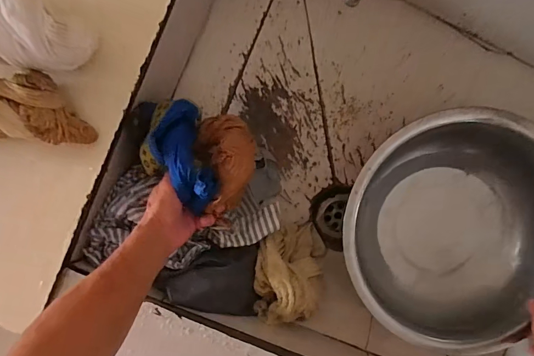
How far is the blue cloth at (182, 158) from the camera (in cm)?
45.5
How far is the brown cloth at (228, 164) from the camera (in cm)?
48.6
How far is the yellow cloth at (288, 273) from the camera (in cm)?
56.3
